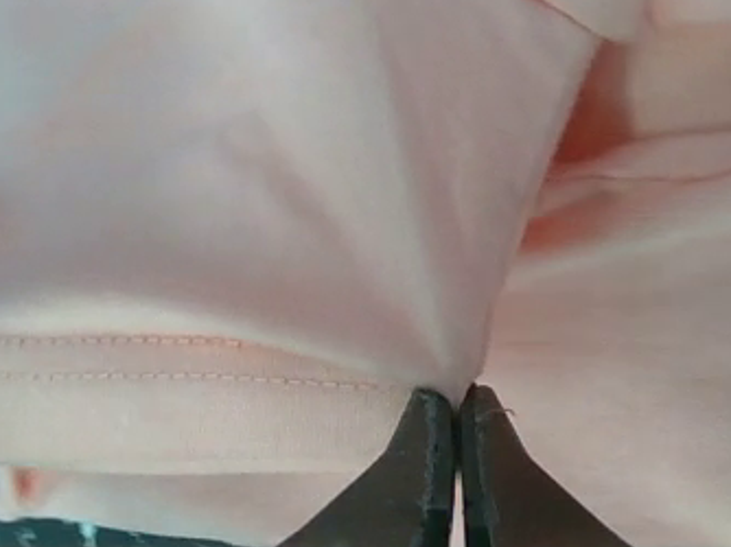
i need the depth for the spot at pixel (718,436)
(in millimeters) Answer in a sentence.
The range from the camera to the spot at pixel (718,436) is 164 mm.

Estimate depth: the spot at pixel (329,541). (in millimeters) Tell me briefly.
The depth of the spot at pixel (329,541) is 83 mm.

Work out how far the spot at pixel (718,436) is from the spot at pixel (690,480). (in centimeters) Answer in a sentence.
The spot at pixel (690,480) lies at a distance from the spot at pixel (718,436) of about 1.3 cm.

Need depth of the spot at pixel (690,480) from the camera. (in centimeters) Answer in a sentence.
In this image, the depth of the spot at pixel (690,480) is roughly 17.0 cm.

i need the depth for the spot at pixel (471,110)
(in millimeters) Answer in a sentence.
Measured from the camera, the spot at pixel (471,110) is 155 mm away.

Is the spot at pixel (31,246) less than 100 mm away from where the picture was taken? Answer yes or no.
No.

